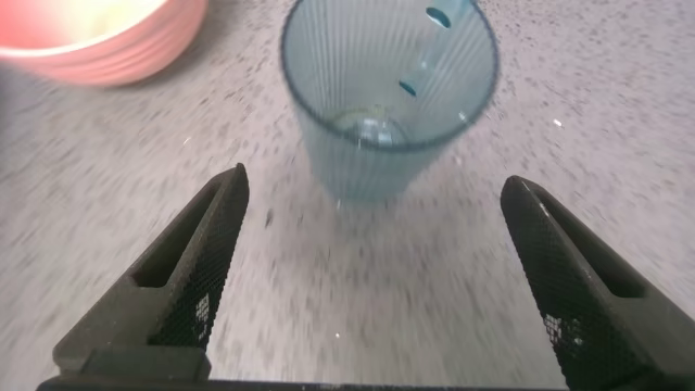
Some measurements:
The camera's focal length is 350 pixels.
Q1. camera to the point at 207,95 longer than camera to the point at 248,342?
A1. yes

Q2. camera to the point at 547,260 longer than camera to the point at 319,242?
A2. no

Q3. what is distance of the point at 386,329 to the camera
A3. 0.208 m

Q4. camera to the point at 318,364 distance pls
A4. 0.201 m

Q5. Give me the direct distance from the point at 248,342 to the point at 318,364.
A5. 0.042 m

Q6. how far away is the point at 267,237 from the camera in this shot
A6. 0.219 m

